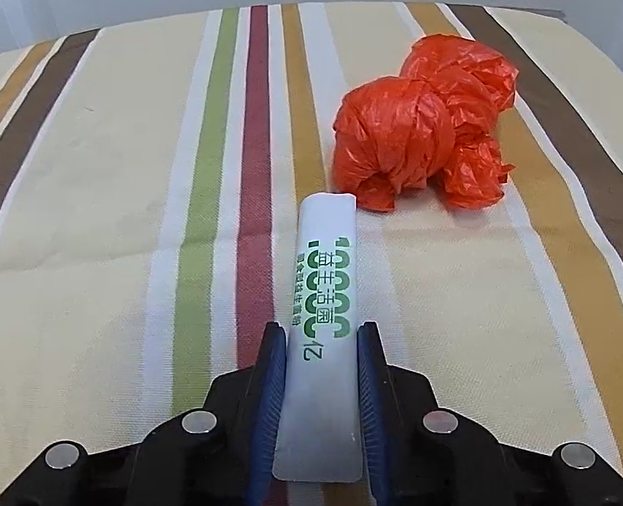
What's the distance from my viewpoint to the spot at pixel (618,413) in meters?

The camera is separated from the spot at pixel (618,413) by 0.110 m.

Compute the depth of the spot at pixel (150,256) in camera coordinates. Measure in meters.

The z-distance from the camera to the spot at pixel (150,256) is 0.154 m.

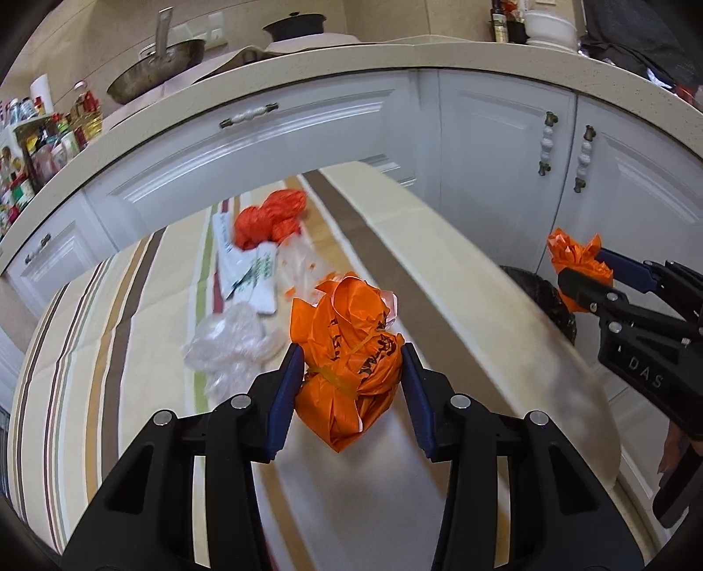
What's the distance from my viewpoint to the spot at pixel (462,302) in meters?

The camera is separated from the spot at pixel (462,302) by 0.191 m.

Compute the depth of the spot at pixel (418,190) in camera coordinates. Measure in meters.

The z-distance from the camera to the spot at pixel (418,190) is 0.748 m.

